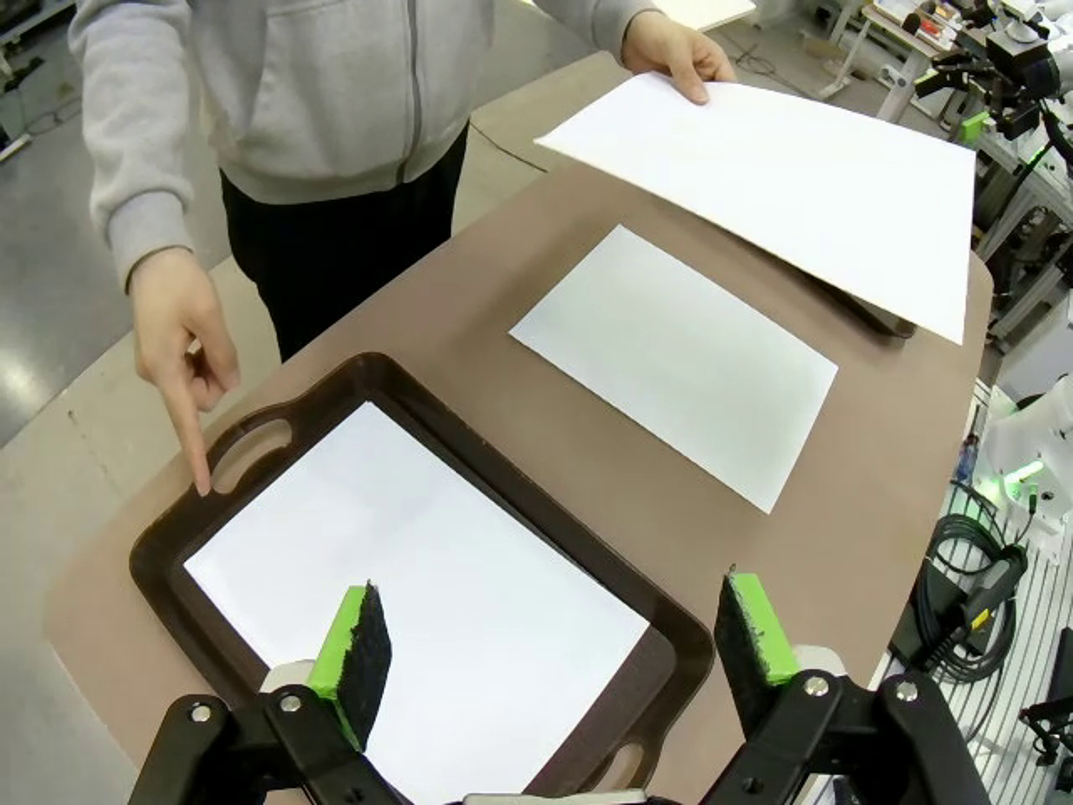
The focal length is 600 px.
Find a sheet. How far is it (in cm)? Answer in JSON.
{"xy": [701, 369], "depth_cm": 58.1}
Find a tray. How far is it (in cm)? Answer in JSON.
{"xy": [658, 680], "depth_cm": 42.7}
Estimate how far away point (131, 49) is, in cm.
33.2
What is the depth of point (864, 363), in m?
0.622
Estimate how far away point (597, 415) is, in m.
0.540
